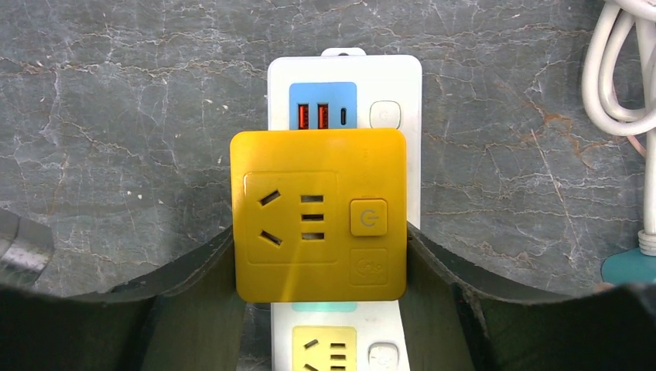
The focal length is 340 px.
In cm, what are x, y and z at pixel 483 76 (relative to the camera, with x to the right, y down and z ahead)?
(9.1, -6.4, 19.3)

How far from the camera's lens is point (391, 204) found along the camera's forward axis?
0.115 metres

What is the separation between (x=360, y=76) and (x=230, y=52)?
8.6cm

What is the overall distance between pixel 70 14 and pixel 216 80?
0.099 m

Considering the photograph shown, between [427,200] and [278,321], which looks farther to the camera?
[427,200]

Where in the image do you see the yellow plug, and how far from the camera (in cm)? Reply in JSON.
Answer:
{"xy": [319, 215], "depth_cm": 11.5}

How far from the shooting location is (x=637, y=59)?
0.616 ft

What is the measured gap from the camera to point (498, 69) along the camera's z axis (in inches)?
7.57

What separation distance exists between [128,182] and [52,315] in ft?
0.608

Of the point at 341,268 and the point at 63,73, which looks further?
the point at 63,73

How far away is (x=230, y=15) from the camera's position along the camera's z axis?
7.77 inches

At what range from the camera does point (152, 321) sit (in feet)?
0.203

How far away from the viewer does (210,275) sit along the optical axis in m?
0.091

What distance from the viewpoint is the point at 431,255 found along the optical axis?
0.326ft

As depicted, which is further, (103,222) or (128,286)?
(103,222)

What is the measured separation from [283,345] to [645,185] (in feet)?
0.702

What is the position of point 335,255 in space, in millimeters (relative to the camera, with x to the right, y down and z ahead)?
(3, 24, 116)

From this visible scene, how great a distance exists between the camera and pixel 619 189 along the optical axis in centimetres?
19.3
